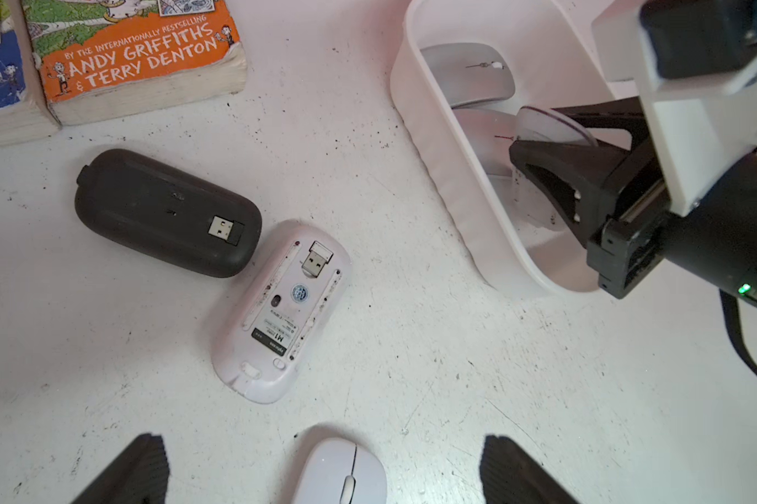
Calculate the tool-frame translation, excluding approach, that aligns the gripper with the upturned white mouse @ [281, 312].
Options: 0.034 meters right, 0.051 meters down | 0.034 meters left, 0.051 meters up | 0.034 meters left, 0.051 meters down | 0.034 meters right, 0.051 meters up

0.034 meters left, 0.051 meters down

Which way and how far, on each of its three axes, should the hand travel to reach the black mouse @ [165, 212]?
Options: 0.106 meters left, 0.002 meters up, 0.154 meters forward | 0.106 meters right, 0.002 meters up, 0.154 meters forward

0.106 meters left, 0.002 meters up, 0.154 meters forward

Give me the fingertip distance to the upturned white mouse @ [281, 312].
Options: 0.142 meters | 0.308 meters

0.142 meters

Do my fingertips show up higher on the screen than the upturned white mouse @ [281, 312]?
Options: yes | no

no

